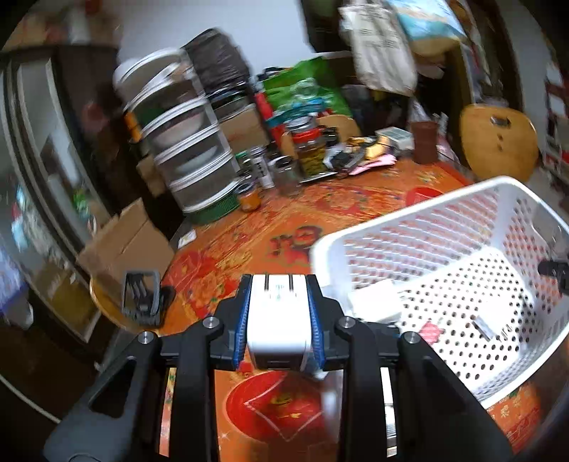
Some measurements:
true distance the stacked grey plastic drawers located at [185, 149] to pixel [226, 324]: 644 mm
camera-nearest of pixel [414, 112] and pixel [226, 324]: pixel [226, 324]
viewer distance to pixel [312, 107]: 992 mm
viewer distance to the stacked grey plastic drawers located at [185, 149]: 603 mm
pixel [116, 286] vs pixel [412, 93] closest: pixel [116, 286]
